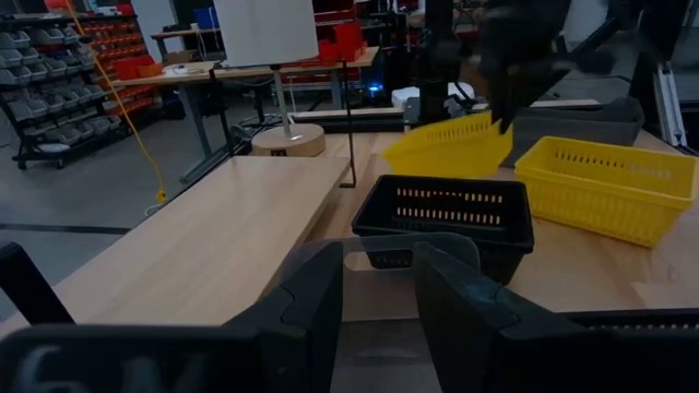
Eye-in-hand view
gripper approach offset of the yellow basket at (613, 190) (centimeters): 23
left/right shift for the yellow basket at (613, 190) (centimeters): 25 right
fingertips → the black basket at (476, 209) (centimeters): 31
